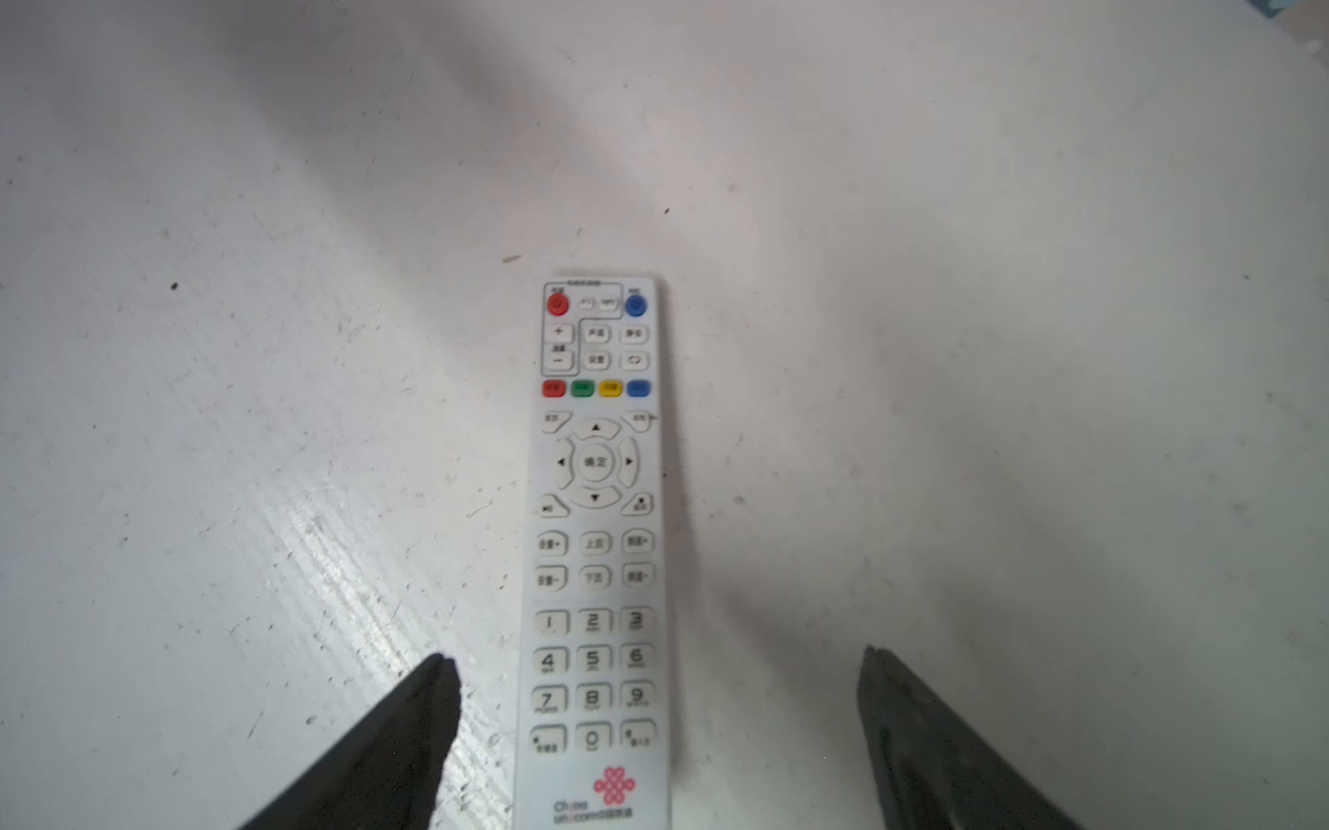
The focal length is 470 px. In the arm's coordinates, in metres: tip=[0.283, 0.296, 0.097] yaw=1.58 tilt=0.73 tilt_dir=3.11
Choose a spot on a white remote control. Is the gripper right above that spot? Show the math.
White remote control: pixel (592, 721)
Where the gripper would land: (649, 621)
Offset right in the image ~ -0.018 m
Offset up in the image ~ -0.029 m
Image right, in the arm's axes = (cos(yaw), sin(yaw)) = (cos(1.58), sin(1.58)) = (-0.009, 1.000)
Image up, in the arm's axes = (-sin(yaw), cos(yaw)) = (-1.000, -0.009)
Move = offset right * image right + offset up * image up = -0.018 * (-0.009, 1.000) + (-0.029) * (-1.000, -0.009) = (0.029, -0.018) m
Goal = tip + move = (0.283, 0.296) + (0.029, -0.018) = (0.312, 0.278) m
Length of the move = sqrt(0.029**2 + (-0.018)**2) = 0.034 m
Lined up (within 0.02 m)? 0.034 >= 0.02, so no
